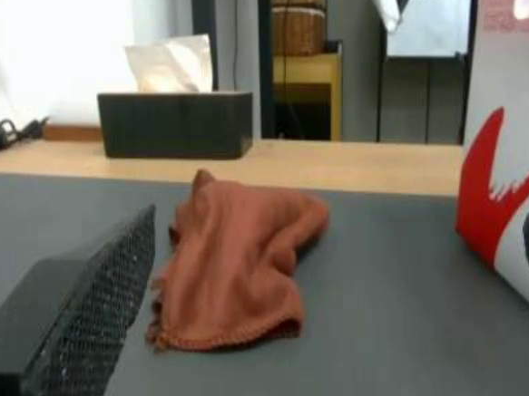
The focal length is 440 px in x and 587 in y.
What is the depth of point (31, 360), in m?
0.071
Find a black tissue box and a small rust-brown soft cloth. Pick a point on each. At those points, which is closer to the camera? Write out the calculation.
Black tissue box: at (177, 126), depth: about 68.7 cm
Small rust-brown soft cloth: at (228, 289), depth: about 28.5 cm
Compare the depths: 28.5 < 68.7
Closer to the camera: small rust-brown soft cloth
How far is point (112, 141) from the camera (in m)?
0.704
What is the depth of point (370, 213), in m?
0.478
